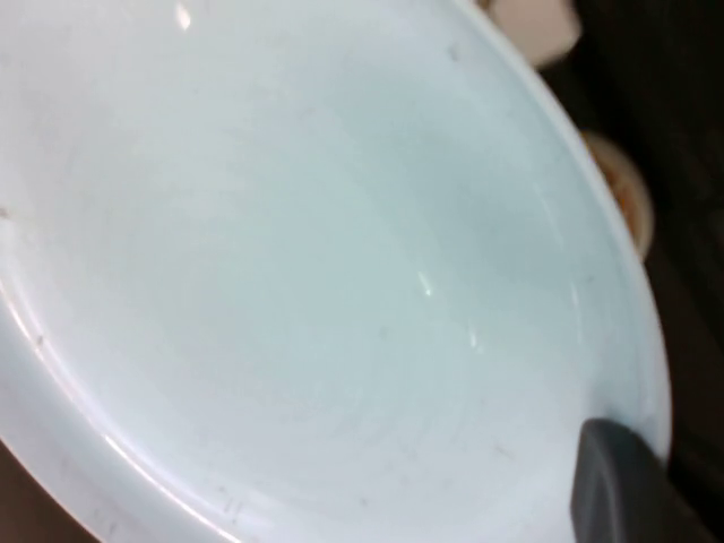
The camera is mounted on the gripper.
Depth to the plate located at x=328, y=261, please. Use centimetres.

16.4 cm

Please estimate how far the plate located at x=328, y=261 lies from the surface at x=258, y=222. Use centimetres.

2.0 cm

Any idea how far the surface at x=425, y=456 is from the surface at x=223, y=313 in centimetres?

6.6 cm

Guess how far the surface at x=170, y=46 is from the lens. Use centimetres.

14.9 cm

